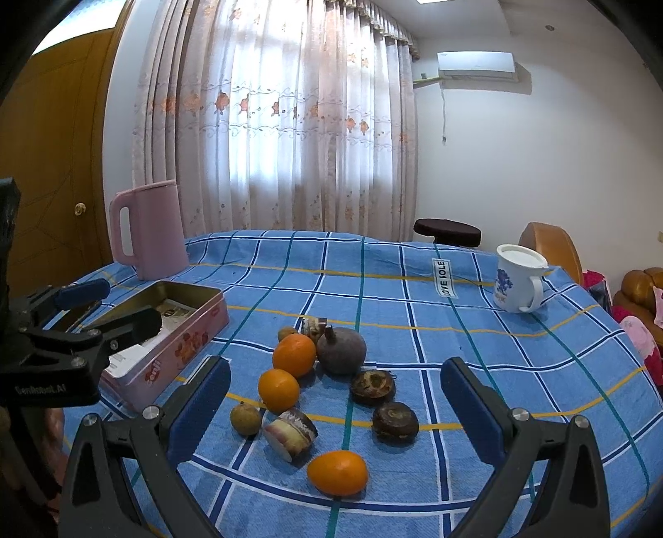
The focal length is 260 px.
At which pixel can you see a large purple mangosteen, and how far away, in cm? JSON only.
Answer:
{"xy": [341, 350], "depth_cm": 23.1}

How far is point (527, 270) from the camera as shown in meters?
0.312

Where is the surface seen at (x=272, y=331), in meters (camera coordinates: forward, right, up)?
(0.314, -0.076, -0.079)

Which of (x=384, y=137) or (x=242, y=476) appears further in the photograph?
(x=384, y=137)

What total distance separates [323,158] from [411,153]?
3.903ft

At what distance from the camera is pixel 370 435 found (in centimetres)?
17.4

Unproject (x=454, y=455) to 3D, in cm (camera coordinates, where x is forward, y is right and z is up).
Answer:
(14.1, 9.6, -14.4)

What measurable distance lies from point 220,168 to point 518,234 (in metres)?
2.441

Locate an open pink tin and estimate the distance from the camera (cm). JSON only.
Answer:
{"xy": [181, 331], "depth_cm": 24.0}

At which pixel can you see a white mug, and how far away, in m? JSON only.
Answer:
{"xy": [516, 284], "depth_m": 0.331}

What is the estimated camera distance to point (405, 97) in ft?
6.586

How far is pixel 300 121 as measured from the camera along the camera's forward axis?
1373 mm

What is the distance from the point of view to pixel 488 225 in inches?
83.17

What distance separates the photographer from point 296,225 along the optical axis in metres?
1.586

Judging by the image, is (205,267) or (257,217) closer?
(205,267)

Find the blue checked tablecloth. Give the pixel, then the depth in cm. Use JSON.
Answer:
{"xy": [476, 331], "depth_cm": 30.5}

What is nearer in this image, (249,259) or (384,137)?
(249,259)

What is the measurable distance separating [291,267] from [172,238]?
28.4 cm

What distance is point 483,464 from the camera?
0.411 feet

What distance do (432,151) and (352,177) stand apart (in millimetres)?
1133

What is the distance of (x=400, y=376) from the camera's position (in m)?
0.237
